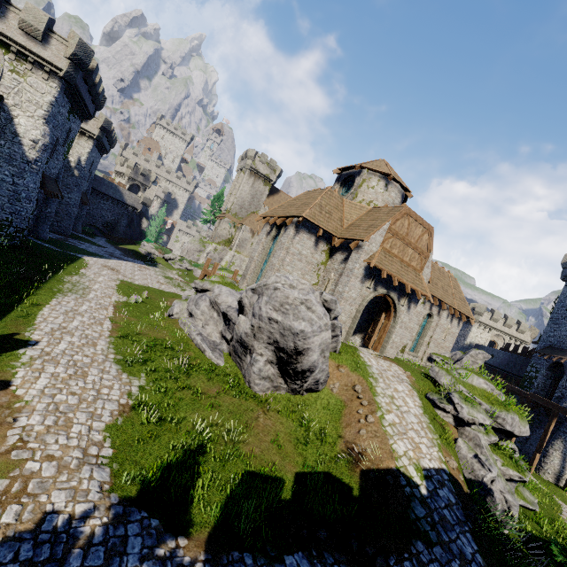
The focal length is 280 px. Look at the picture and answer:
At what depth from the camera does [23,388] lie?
8.52 meters

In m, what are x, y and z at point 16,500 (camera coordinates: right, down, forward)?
(-5.19, 4.21, 5.51)

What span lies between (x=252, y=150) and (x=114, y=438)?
2252 inches

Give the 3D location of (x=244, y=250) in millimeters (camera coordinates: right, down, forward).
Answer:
(-7944, -6694, 57125)

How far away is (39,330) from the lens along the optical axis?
1188 cm

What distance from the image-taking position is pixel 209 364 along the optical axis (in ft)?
46.0

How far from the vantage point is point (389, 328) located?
18844mm

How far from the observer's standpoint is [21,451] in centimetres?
650

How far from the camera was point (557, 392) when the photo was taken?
2753 cm

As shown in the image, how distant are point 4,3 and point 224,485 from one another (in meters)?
32.9

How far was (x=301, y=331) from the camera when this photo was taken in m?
11.4

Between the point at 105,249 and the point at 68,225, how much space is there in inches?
221

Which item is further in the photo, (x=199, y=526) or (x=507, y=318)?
(x=507, y=318)

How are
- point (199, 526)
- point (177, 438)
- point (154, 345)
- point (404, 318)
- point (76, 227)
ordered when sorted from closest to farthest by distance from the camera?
point (199, 526)
point (177, 438)
point (154, 345)
point (404, 318)
point (76, 227)

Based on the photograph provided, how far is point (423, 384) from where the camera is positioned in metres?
16.4

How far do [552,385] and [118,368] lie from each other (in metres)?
40.3

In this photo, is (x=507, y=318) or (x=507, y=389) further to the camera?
(x=507, y=318)

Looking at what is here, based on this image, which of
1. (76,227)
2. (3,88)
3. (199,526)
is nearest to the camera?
(199,526)

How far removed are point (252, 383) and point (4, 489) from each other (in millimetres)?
8642

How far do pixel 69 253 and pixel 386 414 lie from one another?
105ft

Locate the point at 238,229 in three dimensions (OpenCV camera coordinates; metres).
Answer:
(-9.10, -11.08, 57.66)

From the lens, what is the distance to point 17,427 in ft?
23.3
